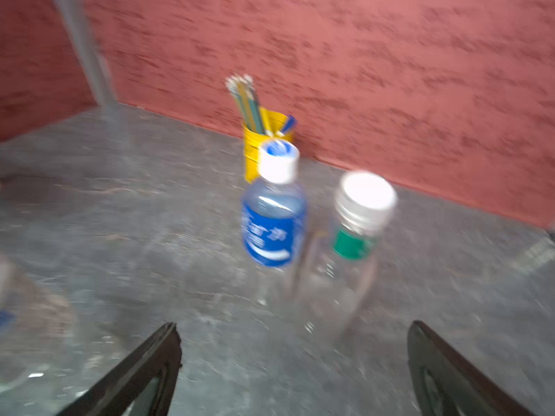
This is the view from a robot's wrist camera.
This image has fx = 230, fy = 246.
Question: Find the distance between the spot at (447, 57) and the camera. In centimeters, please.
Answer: 38 cm.

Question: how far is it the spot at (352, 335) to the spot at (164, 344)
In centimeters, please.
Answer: Looks like 27 cm.

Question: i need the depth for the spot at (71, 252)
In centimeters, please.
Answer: Depth: 35 cm.

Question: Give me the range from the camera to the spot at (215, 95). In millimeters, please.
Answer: The spot at (215, 95) sits about 602 mm away.

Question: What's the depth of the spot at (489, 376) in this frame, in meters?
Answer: About 0.27 m from the camera.

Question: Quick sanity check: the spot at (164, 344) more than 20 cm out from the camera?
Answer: Nope

